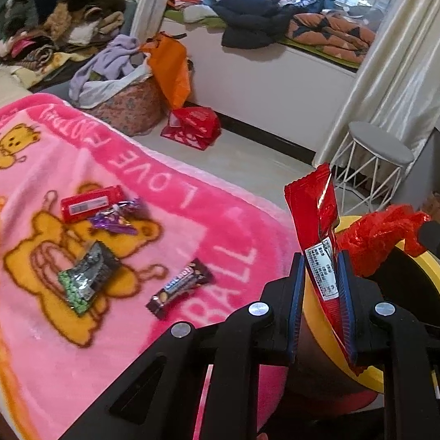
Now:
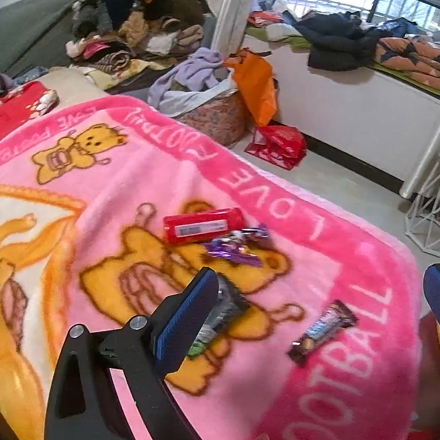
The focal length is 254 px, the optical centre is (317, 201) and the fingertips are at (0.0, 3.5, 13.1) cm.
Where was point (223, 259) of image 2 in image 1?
[104, 230]
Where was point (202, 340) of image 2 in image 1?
[85, 298]
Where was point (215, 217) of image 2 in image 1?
[99, 194]
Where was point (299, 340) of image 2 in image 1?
[157, 295]
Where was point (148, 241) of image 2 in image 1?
[52, 222]
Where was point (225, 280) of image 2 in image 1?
[102, 247]
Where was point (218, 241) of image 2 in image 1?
[100, 215]
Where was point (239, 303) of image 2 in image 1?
[111, 265]
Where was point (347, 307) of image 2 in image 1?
[205, 265]
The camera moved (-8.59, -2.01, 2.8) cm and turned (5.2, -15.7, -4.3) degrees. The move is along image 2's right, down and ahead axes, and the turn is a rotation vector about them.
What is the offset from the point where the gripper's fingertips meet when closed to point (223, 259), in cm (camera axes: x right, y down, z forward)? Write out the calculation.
Match in image 1: (104, 230)
Lens distortion: too large to triangulate
Estimated depth: about 24.8 cm
Right of the camera: about -9.9 cm
Down from the camera: about 6.0 cm
From the fingertips = (right, down, depth) - fingertips = (-9.9, 6.0, 24.8) - (0.0, 3.5, 13.1) = (-9.9, 2.5, 11.7) cm
Would closing now pinch that exact spot? no
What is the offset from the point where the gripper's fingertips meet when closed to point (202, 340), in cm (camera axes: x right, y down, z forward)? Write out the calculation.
Match in image 1: (85, 298)
Lens distortion: noticeable, but triangulation still works here
Corrected for the turn = (85, 298) rotated by (-5.2, 15.7, 4.3) degrees = (178, 292)
Shift in y = 292 - 340 = -48 px
Pixels from centre = 292 - 201 = 91 px
Depth = (focal length * move down - pixels from centre * move ahead) / shift = (254 * (-2.01) - 91 * 2.8) / (-48) = (-510.54 - 254.8) / (-48) = -765.34 / (-48) = 15.9 cm
Right of the camera: about -8.8 cm
Down from the camera: about 10.6 cm
From the fingertips = (right, down, depth) - fingertips = (-8.8, 10.6, 15.9) - (0.0, 3.5, 13.1) = (-8.8, 7.1, 2.8) cm
Would closing now pinch that exact spot? no
